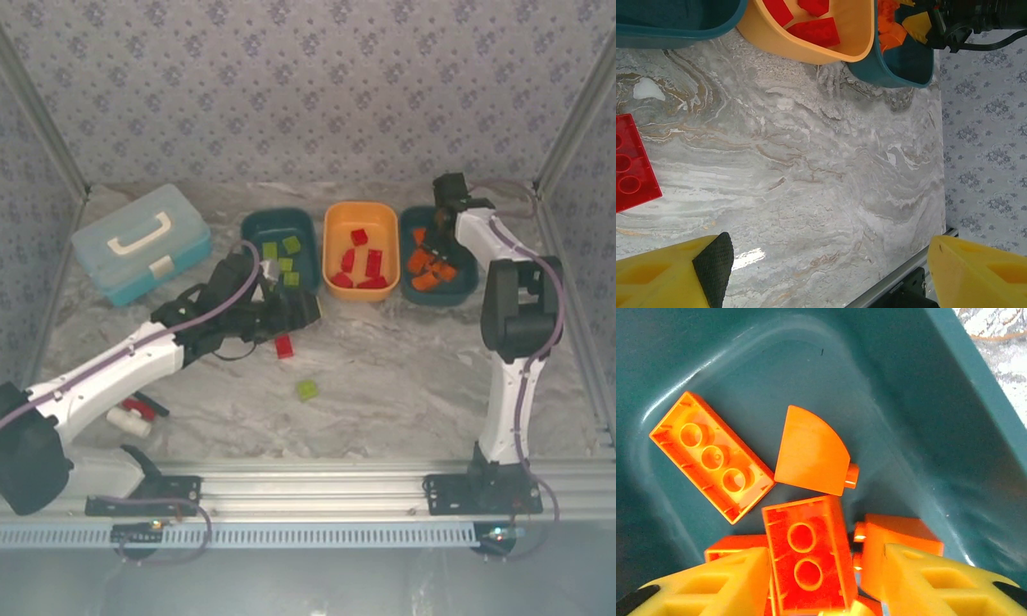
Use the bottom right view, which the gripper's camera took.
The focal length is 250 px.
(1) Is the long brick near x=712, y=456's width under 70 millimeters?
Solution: Yep.
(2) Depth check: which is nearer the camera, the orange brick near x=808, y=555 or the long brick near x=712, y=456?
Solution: The orange brick.
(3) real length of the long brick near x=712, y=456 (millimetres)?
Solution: 64 millimeters.
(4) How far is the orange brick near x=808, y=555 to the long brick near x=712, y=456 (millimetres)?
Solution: 72 millimeters.
